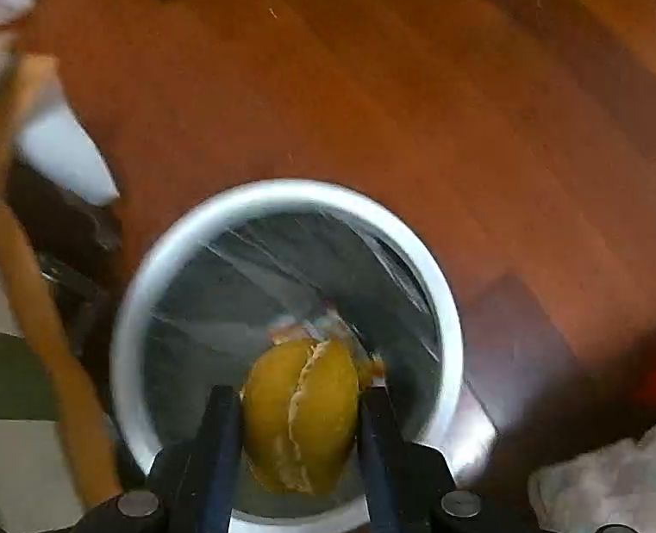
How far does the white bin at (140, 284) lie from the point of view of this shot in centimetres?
That's 38.0 centimeters.
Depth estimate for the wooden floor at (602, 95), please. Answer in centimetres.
Roughly 62.5 centimeters from the viewpoint.
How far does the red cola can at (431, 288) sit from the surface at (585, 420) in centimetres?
I don't see any red cola can in this image.
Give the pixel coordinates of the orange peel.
(302, 424)
